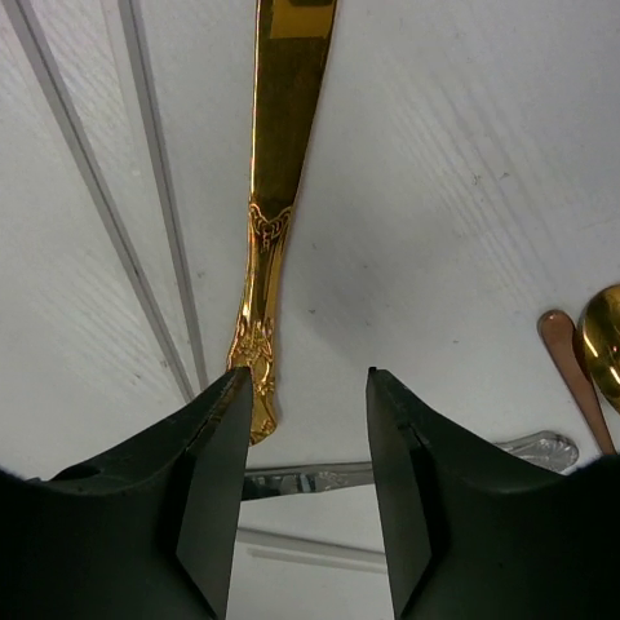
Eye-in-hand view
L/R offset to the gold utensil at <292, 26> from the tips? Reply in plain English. The arm's lateral step to align the jaws with the gold utensil at <292, 26> is 0.004 meters to the left.
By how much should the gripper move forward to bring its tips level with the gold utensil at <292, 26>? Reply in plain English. In the gripper's forward direction, the gap from the tips to the gold utensil at <292, 26> measures 0.054 meters.
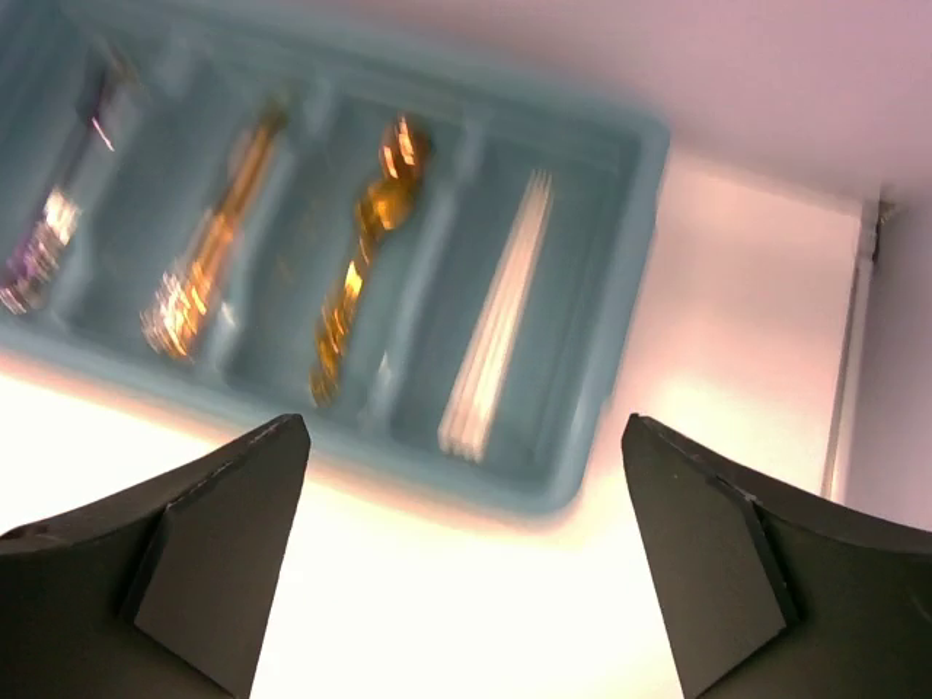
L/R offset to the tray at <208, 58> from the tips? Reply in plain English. The arm's lateral step to align the jaws with the tray at <208, 58> is 0.205 meters to the left.
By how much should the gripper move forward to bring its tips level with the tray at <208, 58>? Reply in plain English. In the gripper's forward direction, the gap from the tips to the tray at <208, 58> measures 0.389 meters.
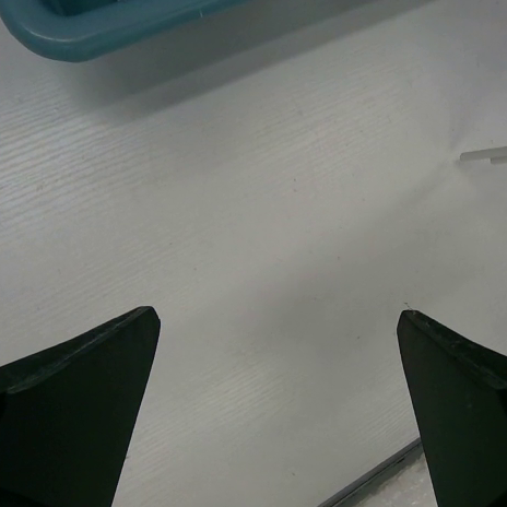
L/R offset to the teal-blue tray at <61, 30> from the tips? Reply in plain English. The arm's lateral step to align the jaws with the teal-blue tray at <61, 30> is 0.110 meters to the left.
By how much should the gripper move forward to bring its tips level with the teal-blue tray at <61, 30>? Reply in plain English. In the gripper's forward direction, the gap from the tips to the teal-blue tray at <61, 30> measures 0.141 meters.
